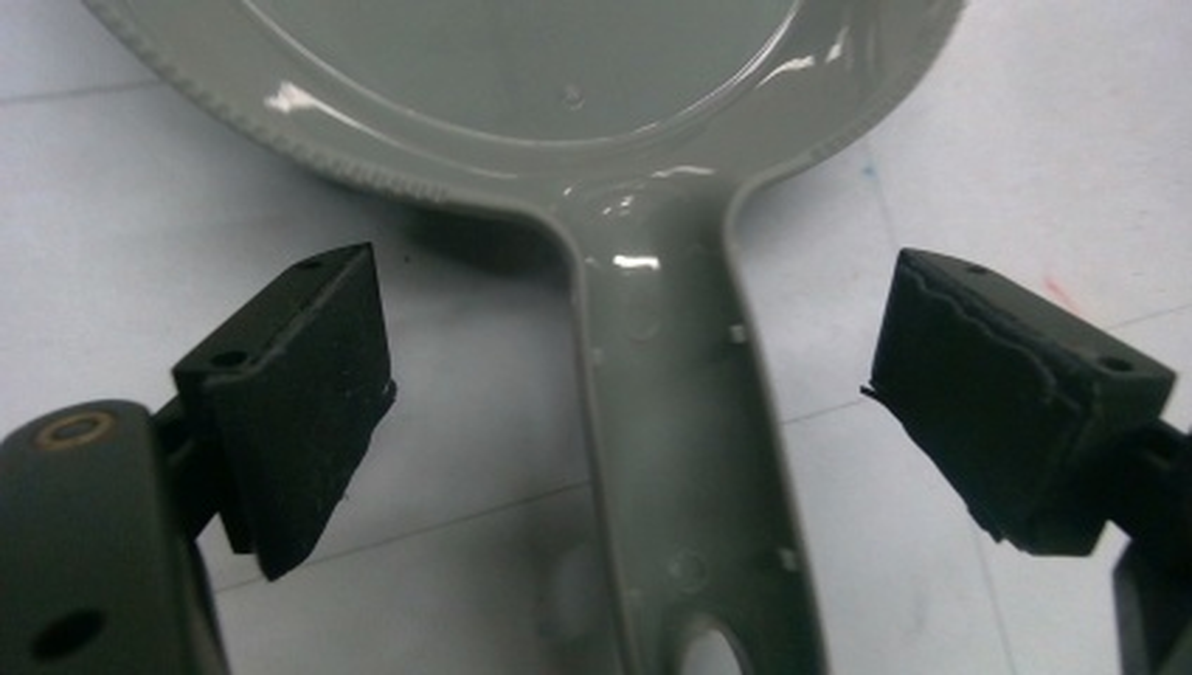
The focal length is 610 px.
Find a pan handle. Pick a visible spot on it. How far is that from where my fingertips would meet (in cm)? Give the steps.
Where the fingertips would meet: pixel (623, 311), depth ≈ 10.8 cm
Pan handle: pixel (690, 471), depth ≈ 8.0 cm
Forward = object depth − fingertip depth = 8.0 − 10.8 = -2.8 cm
Right of the fingertips ≈ 0.8 cm
Down from the fingertips ≈ 2.2 cm
Distance = √(forward² + right² + down²) = √((-2.8)² + 0.8² + 2.2²) = 3.6 cm
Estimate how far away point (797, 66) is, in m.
0.118
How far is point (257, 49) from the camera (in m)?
0.093
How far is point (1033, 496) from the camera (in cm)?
7.0
